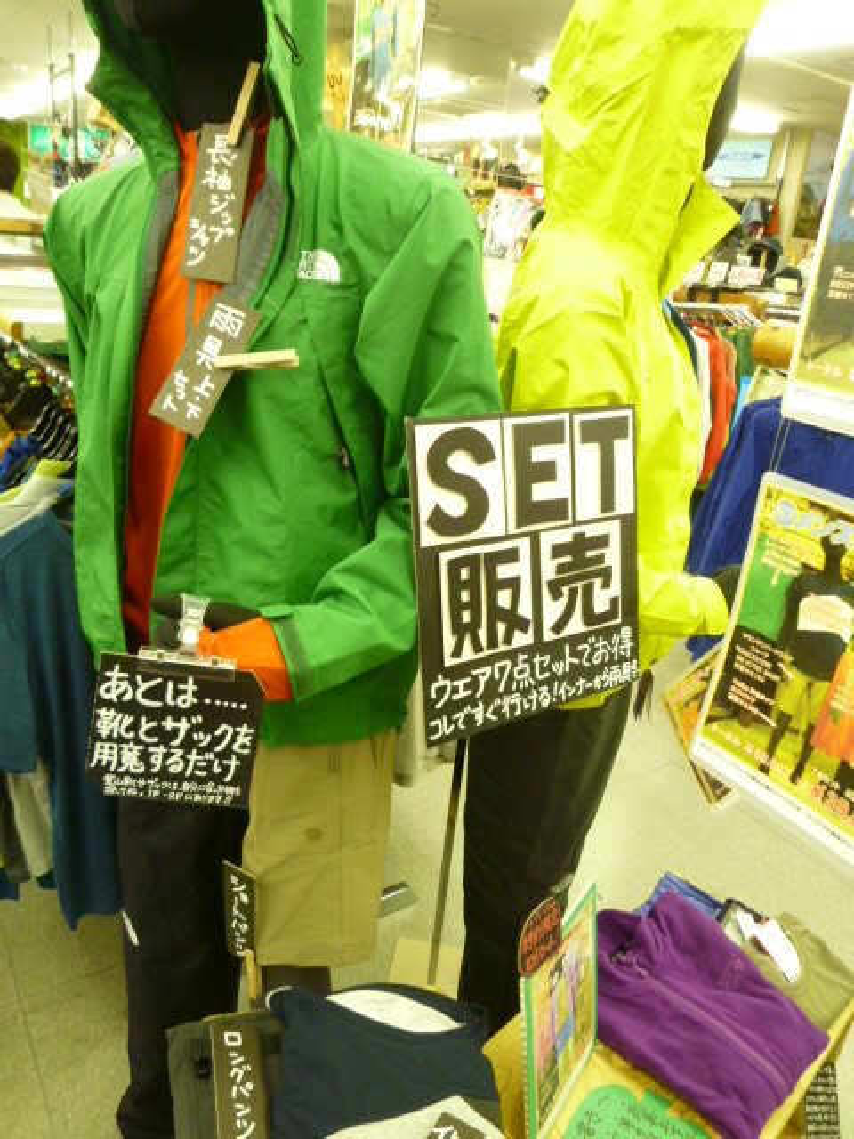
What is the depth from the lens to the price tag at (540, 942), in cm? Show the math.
Opposite edges: (548, 897), (532, 974)
Real size across the view ≈ 10.1 cm
Apparent size = √((548 - 532)² + (974 - 897)²) = 79 px
Focal length ≈ 820 px
Distance = focal length × real size / apparent size = 820 × 10.1 / 79 = 104.8 cm
